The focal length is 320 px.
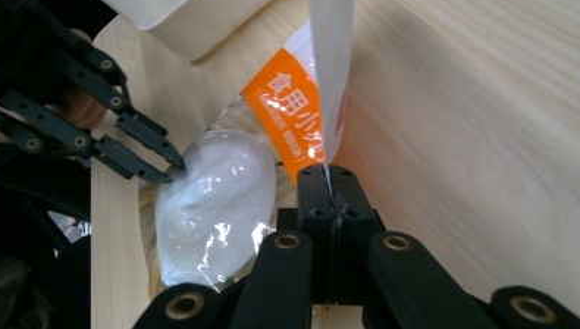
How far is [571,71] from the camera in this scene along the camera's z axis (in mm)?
137

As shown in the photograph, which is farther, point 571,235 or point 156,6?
point 156,6

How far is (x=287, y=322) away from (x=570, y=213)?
124 mm

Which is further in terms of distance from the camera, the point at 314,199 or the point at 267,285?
the point at 314,199

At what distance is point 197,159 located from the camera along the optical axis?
0.594 ft

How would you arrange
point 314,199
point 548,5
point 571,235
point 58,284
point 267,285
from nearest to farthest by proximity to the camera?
point 267,285 → point 314,199 → point 571,235 → point 548,5 → point 58,284

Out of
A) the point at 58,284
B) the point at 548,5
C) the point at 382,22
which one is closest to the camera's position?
the point at 548,5

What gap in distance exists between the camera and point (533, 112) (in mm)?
137

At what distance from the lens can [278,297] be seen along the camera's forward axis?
0.055m

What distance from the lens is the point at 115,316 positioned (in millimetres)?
208

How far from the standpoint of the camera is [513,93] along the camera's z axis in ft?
0.476

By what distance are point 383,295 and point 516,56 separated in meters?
0.148

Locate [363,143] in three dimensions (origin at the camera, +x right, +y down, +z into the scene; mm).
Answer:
(40, -11, 173)

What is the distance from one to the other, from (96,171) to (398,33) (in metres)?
0.284

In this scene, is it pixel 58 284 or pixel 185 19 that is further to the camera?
pixel 58 284

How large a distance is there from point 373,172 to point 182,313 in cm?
12.7

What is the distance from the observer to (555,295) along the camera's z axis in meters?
0.109

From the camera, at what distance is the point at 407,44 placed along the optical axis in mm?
186

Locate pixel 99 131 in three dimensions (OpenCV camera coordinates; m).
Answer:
(-0.198, -0.034, 0.330)

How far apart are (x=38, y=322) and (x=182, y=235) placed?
0.753 ft

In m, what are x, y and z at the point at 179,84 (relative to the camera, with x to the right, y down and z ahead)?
(-0.101, -0.074, 0.294)

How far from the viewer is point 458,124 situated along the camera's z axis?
151 mm
